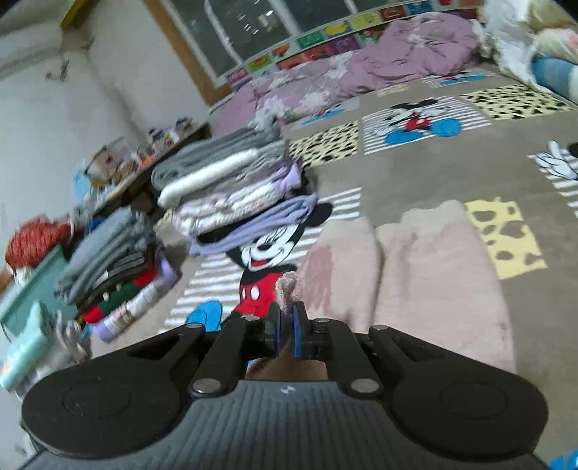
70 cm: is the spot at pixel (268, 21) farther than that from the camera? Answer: yes
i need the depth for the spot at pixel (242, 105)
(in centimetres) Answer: 138 cm
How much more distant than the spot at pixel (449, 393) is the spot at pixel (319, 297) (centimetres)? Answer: 21 cm
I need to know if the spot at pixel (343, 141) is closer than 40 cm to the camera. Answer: no
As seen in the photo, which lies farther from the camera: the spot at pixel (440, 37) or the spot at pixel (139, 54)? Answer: the spot at pixel (139, 54)
